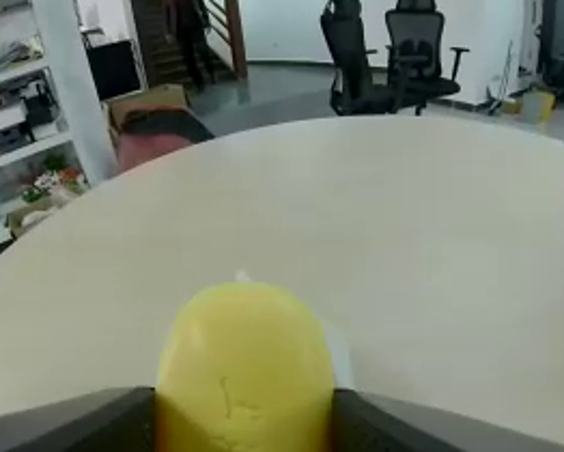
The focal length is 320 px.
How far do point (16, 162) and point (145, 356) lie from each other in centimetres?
219.5

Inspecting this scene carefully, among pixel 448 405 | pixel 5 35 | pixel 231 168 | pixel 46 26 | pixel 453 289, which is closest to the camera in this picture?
pixel 448 405

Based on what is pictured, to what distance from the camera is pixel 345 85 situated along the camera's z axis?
6.992 feet

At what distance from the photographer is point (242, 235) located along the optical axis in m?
0.345

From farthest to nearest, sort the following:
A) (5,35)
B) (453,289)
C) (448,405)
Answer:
(5,35) → (453,289) → (448,405)

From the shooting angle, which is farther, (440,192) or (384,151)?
(384,151)

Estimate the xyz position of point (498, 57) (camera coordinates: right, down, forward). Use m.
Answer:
(2.564, -1.969, 3.299)

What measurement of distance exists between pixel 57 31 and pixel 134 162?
0.973 m

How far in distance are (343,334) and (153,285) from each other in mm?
173

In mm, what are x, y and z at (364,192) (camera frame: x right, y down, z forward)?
(104, -42, 406)

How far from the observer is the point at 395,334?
22.3 centimetres

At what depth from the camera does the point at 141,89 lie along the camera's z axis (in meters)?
3.612

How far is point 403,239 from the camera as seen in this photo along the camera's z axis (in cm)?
31.8

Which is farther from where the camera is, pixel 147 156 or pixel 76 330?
pixel 147 156

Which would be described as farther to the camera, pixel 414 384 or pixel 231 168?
pixel 231 168

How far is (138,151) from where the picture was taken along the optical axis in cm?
201.2

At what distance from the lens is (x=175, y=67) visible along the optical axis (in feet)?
14.906

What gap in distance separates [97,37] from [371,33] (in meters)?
3.557

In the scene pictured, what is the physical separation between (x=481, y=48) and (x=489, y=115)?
738 millimetres

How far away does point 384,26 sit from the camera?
3825 mm

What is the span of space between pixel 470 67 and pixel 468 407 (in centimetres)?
414.9

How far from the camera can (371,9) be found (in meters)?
3.833

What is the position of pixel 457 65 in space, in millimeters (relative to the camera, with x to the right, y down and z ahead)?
(1478, -1329, 2454)
